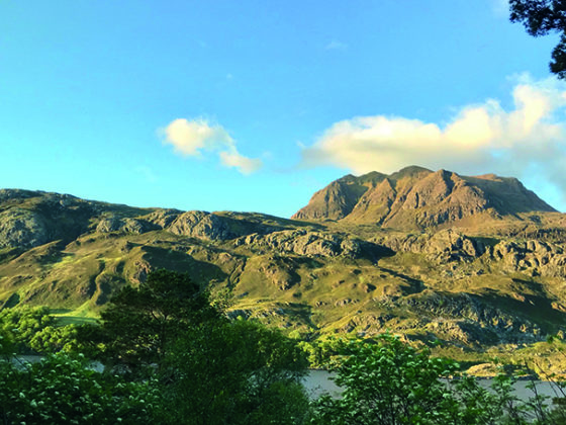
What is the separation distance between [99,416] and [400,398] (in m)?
16.4

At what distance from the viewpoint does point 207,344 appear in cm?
2252

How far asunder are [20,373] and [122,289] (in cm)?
4671

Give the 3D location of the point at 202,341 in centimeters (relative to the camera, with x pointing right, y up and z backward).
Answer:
(-434, -700, -2274)

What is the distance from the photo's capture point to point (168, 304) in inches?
2436

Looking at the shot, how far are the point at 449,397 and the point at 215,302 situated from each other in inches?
1912

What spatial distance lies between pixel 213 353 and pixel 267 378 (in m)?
45.1

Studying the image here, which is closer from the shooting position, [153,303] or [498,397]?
[498,397]

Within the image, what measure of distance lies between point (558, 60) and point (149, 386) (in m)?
35.3

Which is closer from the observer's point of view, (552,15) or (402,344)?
(402,344)

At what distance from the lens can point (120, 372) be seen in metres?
59.7

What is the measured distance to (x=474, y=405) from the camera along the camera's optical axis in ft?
46.6

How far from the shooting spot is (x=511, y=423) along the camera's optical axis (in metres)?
14.2

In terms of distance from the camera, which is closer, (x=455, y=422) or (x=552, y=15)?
(x=455, y=422)

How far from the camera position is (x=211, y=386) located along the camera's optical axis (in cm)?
2117

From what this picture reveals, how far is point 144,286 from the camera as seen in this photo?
213 feet

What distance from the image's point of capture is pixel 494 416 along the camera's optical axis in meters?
15.1

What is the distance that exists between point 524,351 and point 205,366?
14.9m

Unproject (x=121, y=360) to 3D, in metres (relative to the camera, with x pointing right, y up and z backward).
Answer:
(-23.35, -21.53, -61.44)

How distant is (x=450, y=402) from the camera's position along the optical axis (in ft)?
46.3

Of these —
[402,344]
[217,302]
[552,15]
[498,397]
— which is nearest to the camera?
[498,397]

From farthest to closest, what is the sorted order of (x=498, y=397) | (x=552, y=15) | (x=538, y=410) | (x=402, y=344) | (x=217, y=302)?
(x=217, y=302) > (x=552, y=15) > (x=402, y=344) > (x=498, y=397) > (x=538, y=410)

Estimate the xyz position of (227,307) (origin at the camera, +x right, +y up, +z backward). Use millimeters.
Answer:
(-7597, -13146, -58040)
